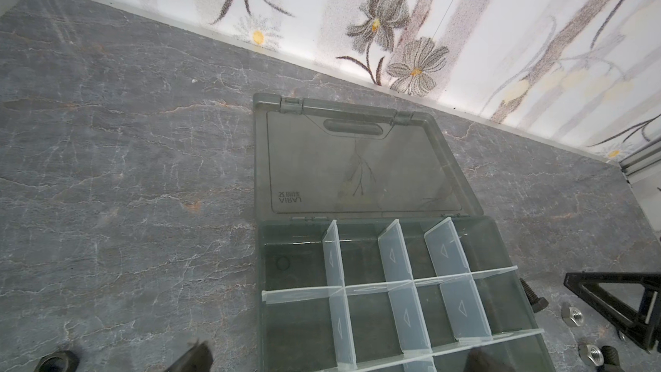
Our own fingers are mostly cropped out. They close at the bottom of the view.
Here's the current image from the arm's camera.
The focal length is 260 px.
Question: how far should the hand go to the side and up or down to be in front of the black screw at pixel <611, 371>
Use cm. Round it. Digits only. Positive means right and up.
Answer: (+35, -23)

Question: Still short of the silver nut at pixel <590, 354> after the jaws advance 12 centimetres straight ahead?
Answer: yes

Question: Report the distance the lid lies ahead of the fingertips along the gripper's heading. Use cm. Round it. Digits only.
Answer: 30

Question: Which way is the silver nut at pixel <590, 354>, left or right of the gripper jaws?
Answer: right

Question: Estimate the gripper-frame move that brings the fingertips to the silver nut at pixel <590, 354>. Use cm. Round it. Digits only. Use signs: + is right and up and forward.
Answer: (+33, -22, +16)

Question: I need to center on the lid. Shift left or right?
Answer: right

